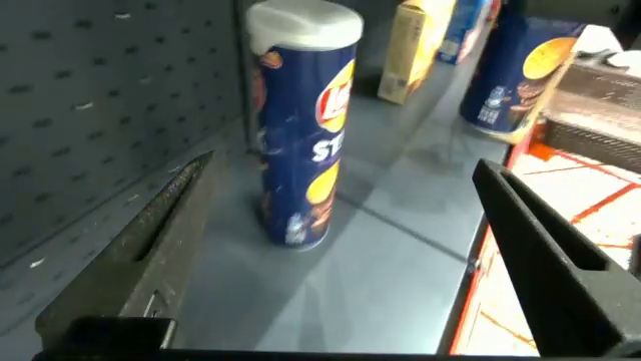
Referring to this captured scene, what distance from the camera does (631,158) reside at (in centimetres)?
61.3

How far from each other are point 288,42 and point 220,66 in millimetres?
167

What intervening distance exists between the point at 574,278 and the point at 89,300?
0.342 feet

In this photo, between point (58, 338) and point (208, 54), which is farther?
point (208, 54)

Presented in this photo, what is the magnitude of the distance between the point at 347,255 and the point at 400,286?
0.182ft

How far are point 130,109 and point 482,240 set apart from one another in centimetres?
35.4

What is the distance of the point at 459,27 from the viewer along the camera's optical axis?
0.603m

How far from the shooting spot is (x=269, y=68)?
0.193m

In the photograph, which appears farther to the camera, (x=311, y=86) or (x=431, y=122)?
(x=431, y=122)

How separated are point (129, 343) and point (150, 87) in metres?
0.252

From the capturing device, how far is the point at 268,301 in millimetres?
273

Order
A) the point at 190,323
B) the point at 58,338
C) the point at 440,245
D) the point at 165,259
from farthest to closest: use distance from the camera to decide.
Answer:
the point at 440,245 > the point at 190,323 > the point at 165,259 > the point at 58,338

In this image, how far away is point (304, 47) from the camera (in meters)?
0.178

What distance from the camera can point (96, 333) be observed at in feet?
0.197

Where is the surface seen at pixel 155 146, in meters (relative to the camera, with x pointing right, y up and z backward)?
(-0.148, 0.035, -0.294)

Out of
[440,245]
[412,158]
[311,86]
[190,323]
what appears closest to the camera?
[311,86]

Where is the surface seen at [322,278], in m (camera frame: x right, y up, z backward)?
(0.002, -0.083, -0.293)

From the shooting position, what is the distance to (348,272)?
299 mm

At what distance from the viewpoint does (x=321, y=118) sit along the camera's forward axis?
212mm

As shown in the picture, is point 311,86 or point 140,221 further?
point 311,86

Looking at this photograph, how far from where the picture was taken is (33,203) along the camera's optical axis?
0.759 ft

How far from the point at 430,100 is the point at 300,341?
16.90 inches

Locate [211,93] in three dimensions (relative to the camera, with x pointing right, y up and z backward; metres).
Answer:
(-0.107, 0.091, -0.324)
